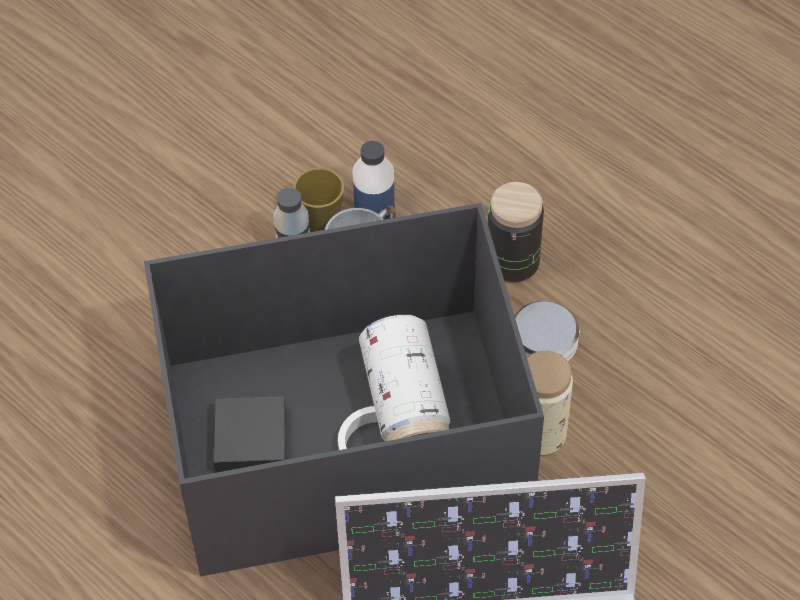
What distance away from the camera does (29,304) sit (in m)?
2.40

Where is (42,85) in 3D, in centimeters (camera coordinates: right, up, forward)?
(-49.8, 29.9, 260.6)

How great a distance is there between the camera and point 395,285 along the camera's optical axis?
7.526 ft

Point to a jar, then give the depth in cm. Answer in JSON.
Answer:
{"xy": [403, 377], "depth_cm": 218.7}

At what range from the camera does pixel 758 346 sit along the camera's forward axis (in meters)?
2.35

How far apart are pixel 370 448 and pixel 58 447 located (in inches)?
18.25

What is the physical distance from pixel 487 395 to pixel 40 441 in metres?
0.55

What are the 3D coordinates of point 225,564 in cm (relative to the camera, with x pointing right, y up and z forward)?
(-20.2, -30.6, 216.1)

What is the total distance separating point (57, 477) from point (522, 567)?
578 millimetres

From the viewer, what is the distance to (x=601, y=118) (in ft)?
8.40

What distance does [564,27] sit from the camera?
2.66 meters

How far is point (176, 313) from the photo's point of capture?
224.7cm

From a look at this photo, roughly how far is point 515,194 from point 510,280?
130mm

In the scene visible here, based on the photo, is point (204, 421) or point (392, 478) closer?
point (392, 478)

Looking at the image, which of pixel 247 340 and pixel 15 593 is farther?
pixel 247 340

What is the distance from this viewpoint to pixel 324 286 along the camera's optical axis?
2.27 metres

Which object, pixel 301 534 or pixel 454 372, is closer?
pixel 301 534

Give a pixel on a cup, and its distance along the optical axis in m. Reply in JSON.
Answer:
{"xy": [320, 195], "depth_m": 2.446}

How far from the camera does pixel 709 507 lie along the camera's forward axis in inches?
87.26
